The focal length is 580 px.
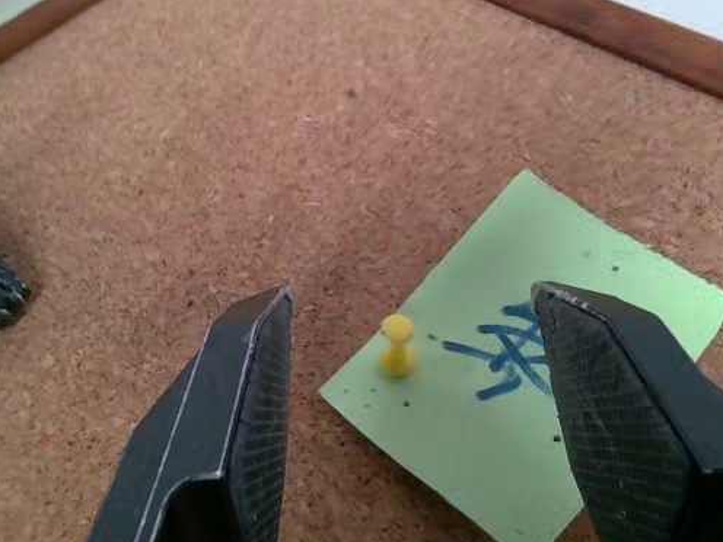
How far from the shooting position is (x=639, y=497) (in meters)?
0.068

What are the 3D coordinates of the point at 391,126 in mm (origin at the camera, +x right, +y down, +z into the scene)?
(8, -41, 161)

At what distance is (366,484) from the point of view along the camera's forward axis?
0.110 metres

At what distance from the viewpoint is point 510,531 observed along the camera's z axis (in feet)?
0.335

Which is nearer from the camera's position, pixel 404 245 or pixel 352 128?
pixel 404 245

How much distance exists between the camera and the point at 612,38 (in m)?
0.167

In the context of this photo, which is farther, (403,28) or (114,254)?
(403,28)

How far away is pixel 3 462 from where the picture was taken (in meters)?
0.120

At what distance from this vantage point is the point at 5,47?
0.663 ft

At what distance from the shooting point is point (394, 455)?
0.368 feet

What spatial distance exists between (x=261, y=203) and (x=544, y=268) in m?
0.073

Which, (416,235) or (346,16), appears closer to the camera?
(416,235)

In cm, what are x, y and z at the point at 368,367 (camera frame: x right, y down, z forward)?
(0.1, 2.1, 12.3)

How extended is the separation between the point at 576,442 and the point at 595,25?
0.132m

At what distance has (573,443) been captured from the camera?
92 millimetres

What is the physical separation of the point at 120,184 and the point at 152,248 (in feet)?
0.091

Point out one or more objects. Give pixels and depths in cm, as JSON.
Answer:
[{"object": "green note", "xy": [534, 382], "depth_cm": 11.7}, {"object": "yellow pushpin", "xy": [394, 343], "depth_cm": 11.6}]
